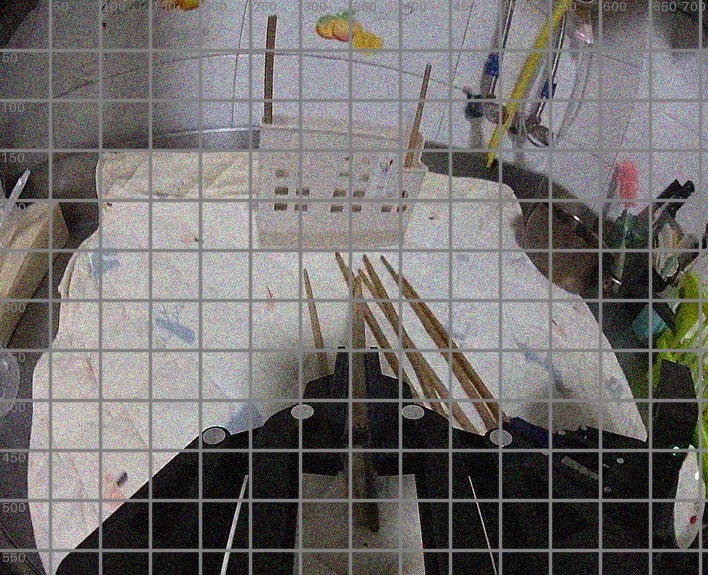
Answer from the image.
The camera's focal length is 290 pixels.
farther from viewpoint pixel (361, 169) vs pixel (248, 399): pixel (361, 169)
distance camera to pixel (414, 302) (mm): 289
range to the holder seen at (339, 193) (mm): 291
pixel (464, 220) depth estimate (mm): 462
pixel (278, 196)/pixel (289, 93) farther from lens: pixel (289, 93)
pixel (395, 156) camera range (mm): 276
